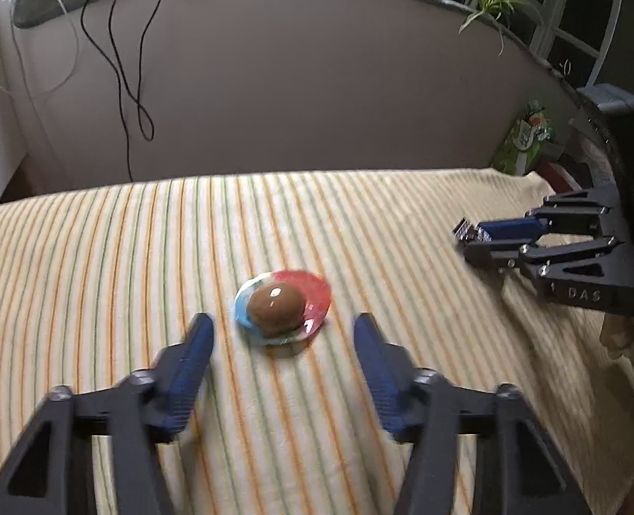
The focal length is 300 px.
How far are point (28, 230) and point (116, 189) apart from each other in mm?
74

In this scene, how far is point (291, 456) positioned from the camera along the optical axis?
0.107 metres

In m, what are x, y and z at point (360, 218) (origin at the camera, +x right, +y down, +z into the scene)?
(0.030, -0.026, 0.201)

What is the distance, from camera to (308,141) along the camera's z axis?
0.547 m

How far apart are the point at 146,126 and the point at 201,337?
0.469 meters

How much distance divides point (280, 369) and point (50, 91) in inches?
21.62

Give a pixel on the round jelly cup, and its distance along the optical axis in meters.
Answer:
(283,304), 0.133 meters

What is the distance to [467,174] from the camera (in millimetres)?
271

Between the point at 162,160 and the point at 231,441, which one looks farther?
the point at 162,160

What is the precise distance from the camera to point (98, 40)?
0.262 metres

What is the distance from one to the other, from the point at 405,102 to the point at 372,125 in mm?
87

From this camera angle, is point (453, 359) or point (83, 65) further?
point (83, 65)

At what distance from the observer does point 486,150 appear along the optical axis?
0.731m

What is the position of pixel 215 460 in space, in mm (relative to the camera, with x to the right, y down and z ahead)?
(-39, 85, 97)

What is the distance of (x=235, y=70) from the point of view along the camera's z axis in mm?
390

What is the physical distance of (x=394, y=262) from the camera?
7.24 inches

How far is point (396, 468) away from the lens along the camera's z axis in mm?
110
